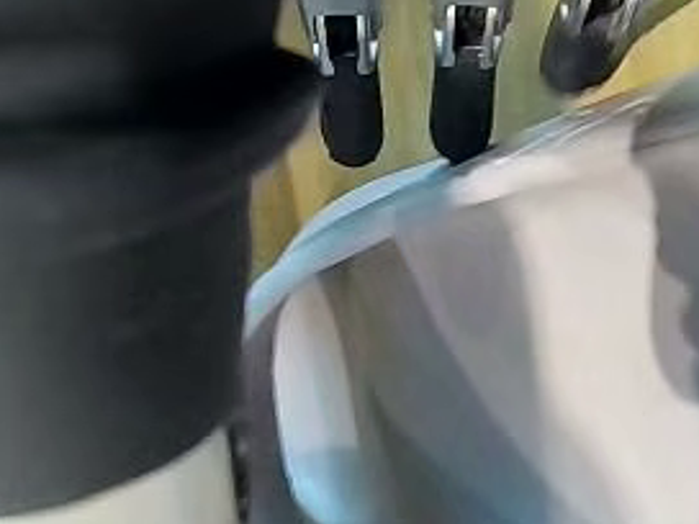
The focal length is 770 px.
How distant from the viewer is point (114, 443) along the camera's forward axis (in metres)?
0.059

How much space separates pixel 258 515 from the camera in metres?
0.193

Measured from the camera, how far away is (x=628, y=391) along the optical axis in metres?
0.156

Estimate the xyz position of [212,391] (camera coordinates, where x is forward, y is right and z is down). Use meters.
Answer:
(0.063, -0.011, 0.010)

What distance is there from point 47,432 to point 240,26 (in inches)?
1.21

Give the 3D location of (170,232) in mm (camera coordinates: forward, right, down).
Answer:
(54, -12, -2)

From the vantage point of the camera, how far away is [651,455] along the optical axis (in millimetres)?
155

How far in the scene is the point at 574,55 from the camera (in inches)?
5.18

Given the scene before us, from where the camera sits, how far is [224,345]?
63 mm

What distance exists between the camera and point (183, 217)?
0.176ft

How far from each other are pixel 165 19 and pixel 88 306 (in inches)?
0.77

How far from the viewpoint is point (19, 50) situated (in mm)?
45

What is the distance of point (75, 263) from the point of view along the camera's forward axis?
5.1 cm

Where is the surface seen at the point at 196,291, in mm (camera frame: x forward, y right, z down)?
(58, -11, 2)
